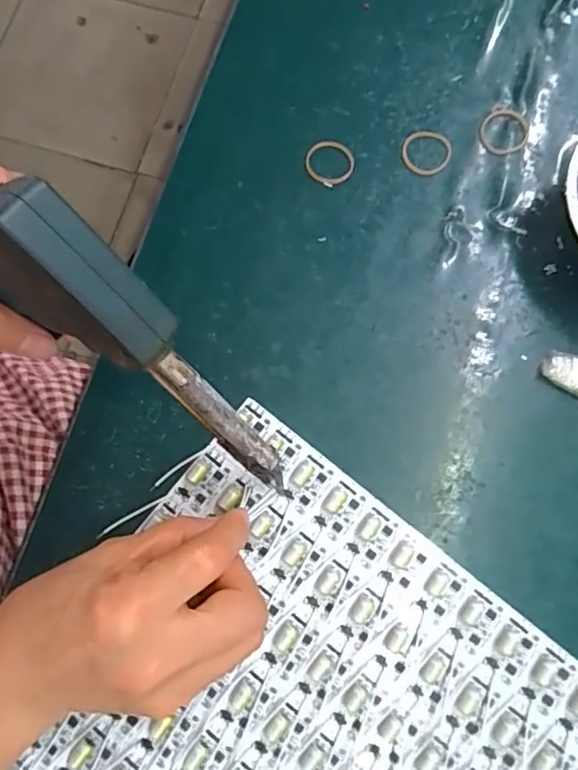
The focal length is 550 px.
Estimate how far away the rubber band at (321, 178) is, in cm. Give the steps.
Edges: (304, 164), (354, 164)
Physical span ≈ 3.2 cm
Span in pixels = 354 - 304 = 50 px
Distance from the camera = focal length × physical span / span in pixels = 550 × 3.2 / 50 = 35.2 cm
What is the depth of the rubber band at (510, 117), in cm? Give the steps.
Edges: (478, 131), (529, 131)
Physical span ≈ 3.2 cm
Span in pixels = 529 - 478 = 51 px
Distance from the camera = focal length × physical span / span in pixels = 550 × 3.2 / 51 = 34.5 cm
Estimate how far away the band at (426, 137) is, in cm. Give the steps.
Edges: (400, 153), (452, 153)
Physical span ≈ 3.2 cm
Span in pixels = 452 - 400 = 52 px
Distance from the camera = focal length × physical span / span in pixels = 550 × 3.2 / 52 = 33.8 cm
